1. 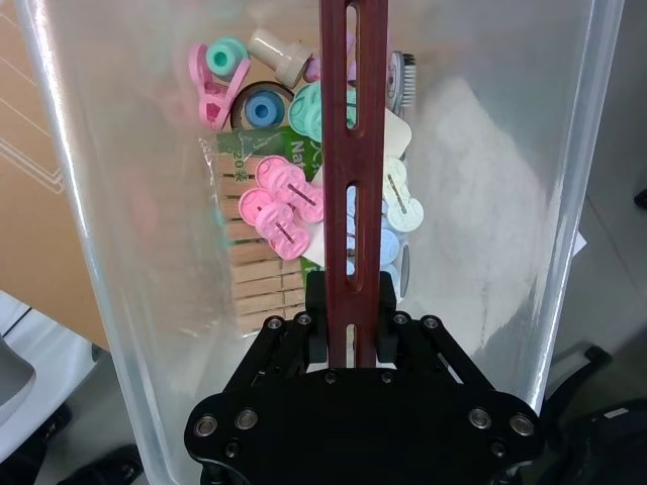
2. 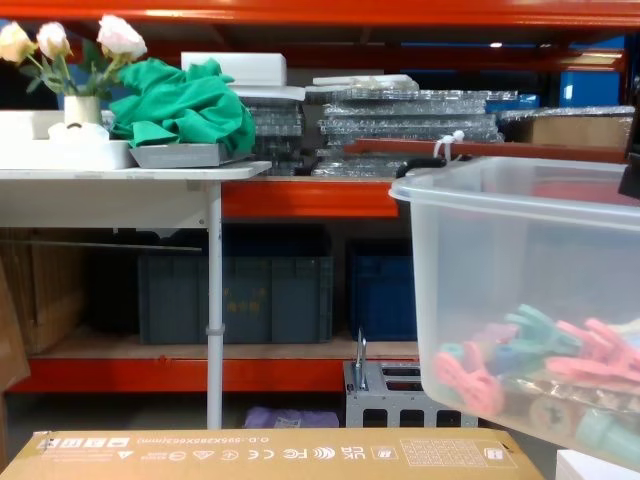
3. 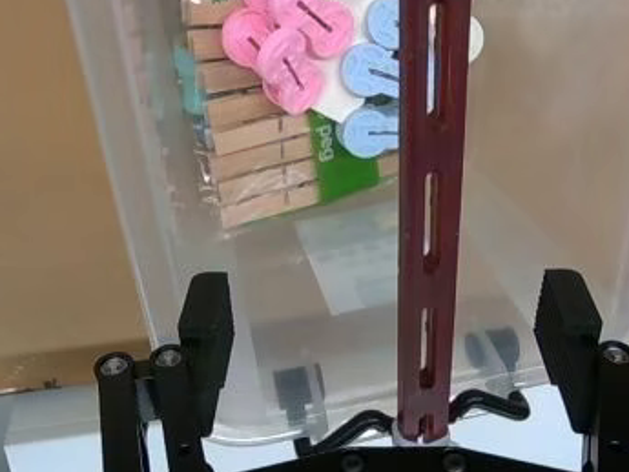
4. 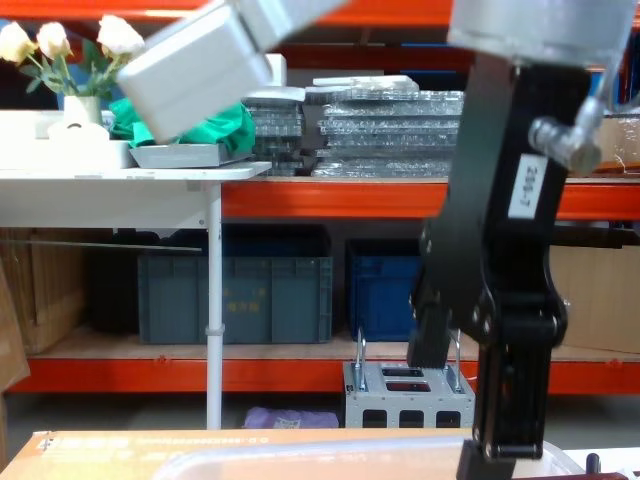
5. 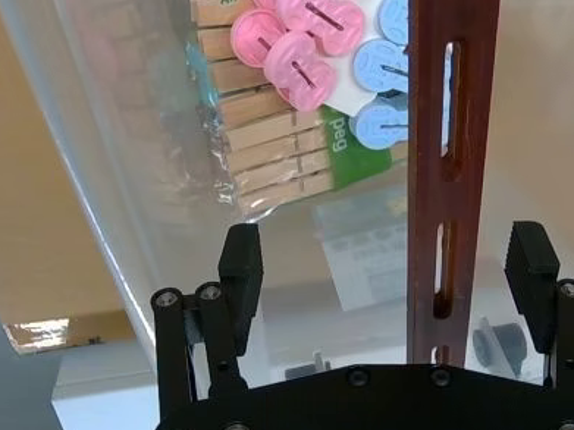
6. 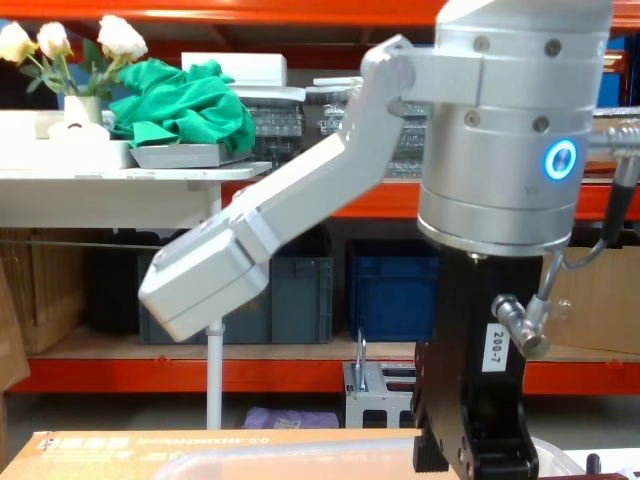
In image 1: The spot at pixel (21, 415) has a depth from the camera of 75.6 centimetres.
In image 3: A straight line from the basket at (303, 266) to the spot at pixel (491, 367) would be 10.3 centimetres long.
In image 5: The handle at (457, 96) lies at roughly 13.4 centimetres from the camera.
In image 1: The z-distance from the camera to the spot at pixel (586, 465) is 82.7 centimetres.
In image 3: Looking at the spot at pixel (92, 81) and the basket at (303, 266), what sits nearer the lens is the spot at pixel (92, 81).
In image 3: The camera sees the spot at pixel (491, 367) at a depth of 30.7 centimetres.
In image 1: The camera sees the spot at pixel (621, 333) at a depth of 135.9 centimetres.
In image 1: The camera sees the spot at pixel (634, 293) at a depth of 131.6 centimetres.
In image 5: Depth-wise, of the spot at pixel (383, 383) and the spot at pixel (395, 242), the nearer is the spot at pixel (383, 383).
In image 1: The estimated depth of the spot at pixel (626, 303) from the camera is 132.2 centimetres.
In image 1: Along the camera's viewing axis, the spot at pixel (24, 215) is 43.2 centimetres out.
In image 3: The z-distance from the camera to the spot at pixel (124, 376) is 15.1 centimetres.
